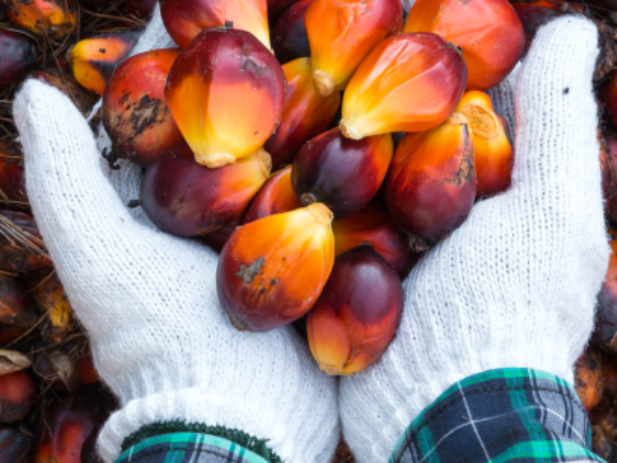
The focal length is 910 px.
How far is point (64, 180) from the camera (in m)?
0.246
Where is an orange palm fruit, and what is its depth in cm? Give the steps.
Pixel: (433, 182)
Edge pixels: (415, 250), (454, 112)
Size in pixels = sqrt((454 - 415)^2 + (250 - 112)^2) = 143 px
Physical size ≈ 3.6 cm
Depth = focal length * physical size / size in pixels = 910 * 3.6 / 143 = 22.9 cm
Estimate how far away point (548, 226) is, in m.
0.240
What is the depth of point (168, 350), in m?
0.241
